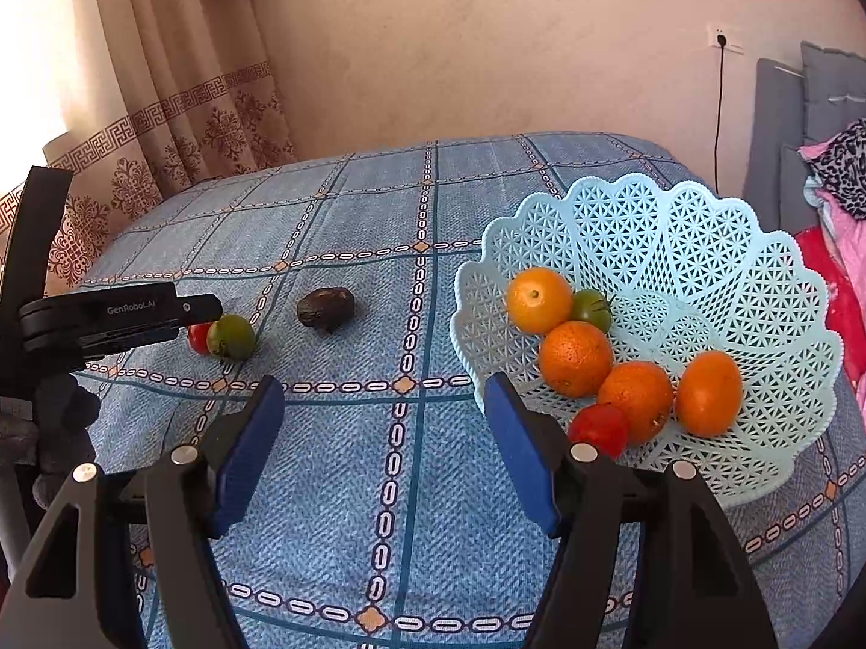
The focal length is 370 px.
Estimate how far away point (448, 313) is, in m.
0.24
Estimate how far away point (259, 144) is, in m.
1.12
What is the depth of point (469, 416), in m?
0.18
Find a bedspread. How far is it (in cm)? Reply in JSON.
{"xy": [386, 545], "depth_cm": 13.6}
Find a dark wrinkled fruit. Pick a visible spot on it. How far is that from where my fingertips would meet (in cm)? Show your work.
Where the fingertips would meet: at (386, 386), depth ~ 12.9 cm
Dark wrinkled fruit: at (325, 308), depth ~ 23.5 cm
Forward = object depth - fingertip depth = 23.5 - 12.9 = 10.6 cm
Right of the fingertips ~ -3.8 cm
Down from the fingertips ~ -2.1 cm
Total distance = sqrt(forward**2 + right**2 + down**2) = sqrt(10.6**2 + (-3.8)**2 + (-2.1)**2) = 11.5 cm
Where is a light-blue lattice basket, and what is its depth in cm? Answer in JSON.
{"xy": [686, 263], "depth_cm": 18.7}
